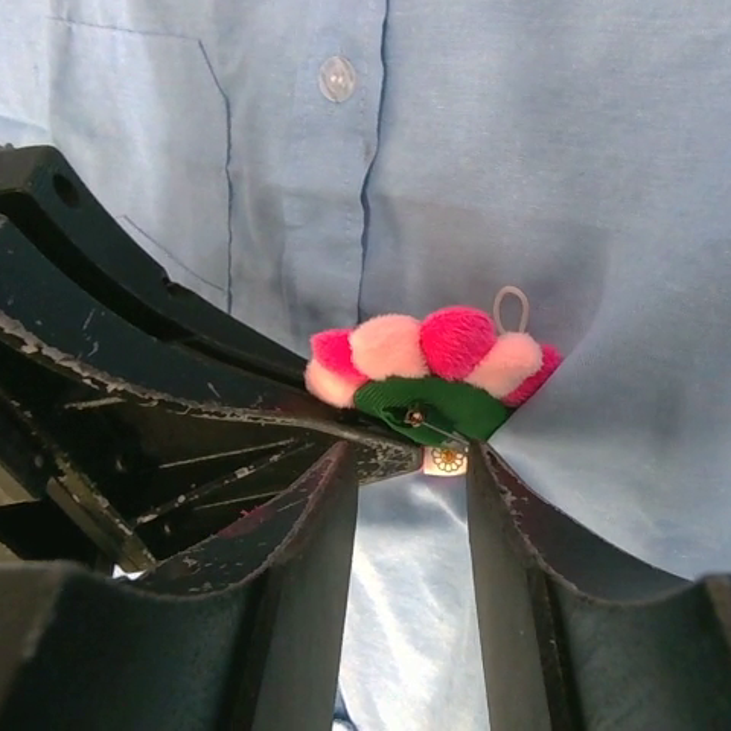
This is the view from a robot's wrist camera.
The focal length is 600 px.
Suppose the image is cut down the middle and the two halves trade places. Would the part of the cloth @ 686,171 then sit in the left-hand half?
[1] yes [2] no
-> 1
If the camera turned toward the cloth @ 686,171 and badly overshot, from which edge of the view would the cloth @ 686,171 leave, left or right?
[1] left [2] right
-> 1
